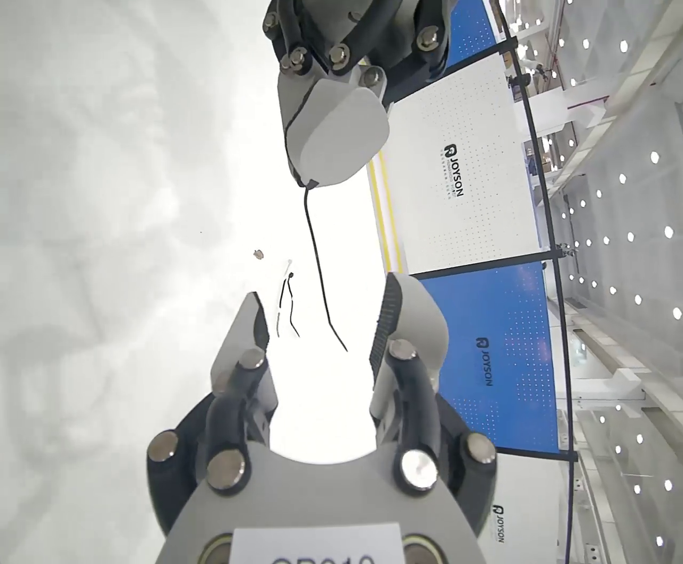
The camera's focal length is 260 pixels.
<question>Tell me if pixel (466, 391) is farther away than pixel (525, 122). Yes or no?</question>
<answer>yes</answer>
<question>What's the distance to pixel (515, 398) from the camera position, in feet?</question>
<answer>approx. 5.8 ft</answer>
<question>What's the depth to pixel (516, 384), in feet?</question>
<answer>approx. 5.8 ft</answer>
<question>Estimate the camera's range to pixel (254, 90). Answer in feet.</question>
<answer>approx. 1.0 ft</answer>
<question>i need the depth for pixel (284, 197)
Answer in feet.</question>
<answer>approx. 1.1 ft</answer>
